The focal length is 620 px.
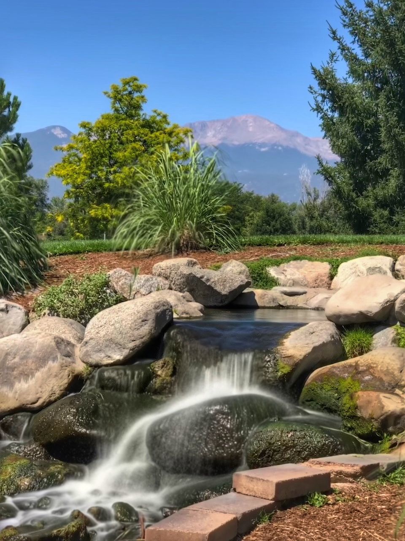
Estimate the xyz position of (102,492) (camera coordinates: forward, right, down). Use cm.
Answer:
(577, -93, 206)

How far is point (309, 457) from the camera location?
531 centimetres

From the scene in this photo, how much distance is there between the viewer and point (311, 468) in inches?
161

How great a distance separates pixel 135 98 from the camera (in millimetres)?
29344

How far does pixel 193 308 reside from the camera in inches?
365

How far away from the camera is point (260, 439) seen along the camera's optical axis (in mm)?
5539

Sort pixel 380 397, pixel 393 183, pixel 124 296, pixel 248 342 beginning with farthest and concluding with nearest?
1. pixel 393 183
2. pixel 124 296
3. pixel 248 342
4. pixel 380 397

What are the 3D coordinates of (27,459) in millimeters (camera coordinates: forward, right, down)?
(6145, -1735, 1864)

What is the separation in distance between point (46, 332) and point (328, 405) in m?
3.53

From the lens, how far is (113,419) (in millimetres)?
6531

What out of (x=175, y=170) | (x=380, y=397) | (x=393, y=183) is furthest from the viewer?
(x=393, y=183)

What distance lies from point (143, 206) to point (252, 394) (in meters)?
7.45

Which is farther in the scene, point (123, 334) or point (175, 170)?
point (175, 170)

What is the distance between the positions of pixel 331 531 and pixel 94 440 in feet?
11.5

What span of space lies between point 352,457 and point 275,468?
93 cm

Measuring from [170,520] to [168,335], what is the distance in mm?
4118

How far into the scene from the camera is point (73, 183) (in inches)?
1115

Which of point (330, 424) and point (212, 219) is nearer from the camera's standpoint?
point (330, 424)

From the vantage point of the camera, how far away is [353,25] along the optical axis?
77.6 feet

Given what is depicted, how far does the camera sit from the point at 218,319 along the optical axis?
864 cm

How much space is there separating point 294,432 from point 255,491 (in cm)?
180

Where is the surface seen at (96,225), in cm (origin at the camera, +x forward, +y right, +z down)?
(2977, -509, -217)

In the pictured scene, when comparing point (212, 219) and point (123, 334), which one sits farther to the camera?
point (212, 219)
